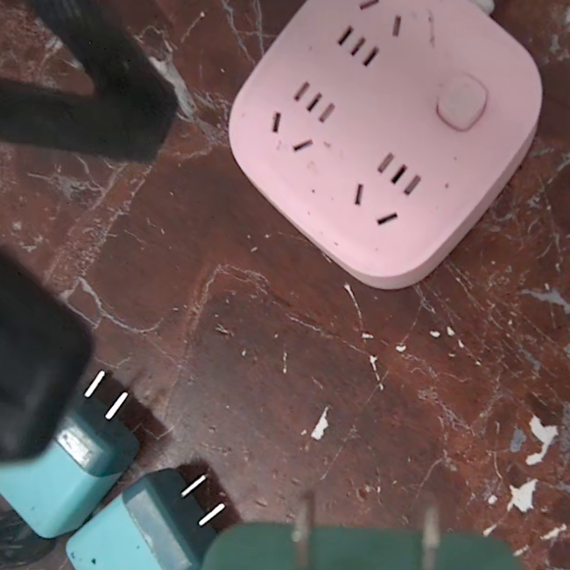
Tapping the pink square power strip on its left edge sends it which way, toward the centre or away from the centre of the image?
Away from the centre
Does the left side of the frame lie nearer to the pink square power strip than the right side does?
No
